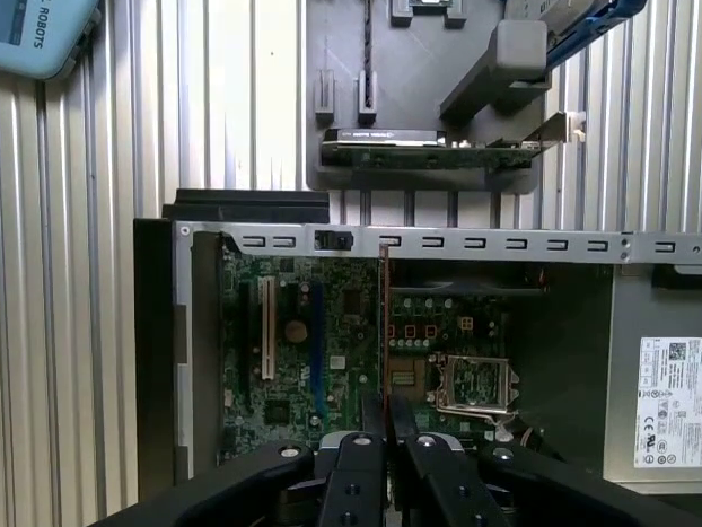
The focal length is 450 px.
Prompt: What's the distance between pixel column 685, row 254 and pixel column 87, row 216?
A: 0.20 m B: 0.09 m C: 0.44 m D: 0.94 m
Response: C

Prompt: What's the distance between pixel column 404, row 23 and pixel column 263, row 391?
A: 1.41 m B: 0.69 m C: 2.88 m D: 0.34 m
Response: D

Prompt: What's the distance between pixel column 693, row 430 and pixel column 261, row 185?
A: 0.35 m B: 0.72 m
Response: A

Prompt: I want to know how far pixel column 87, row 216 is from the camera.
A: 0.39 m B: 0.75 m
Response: A

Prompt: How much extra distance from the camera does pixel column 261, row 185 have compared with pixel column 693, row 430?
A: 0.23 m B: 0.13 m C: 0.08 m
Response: B

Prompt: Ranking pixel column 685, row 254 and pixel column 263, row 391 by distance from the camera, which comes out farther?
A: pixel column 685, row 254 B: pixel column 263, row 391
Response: B

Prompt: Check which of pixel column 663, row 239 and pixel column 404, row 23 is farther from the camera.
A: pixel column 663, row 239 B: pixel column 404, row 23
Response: B

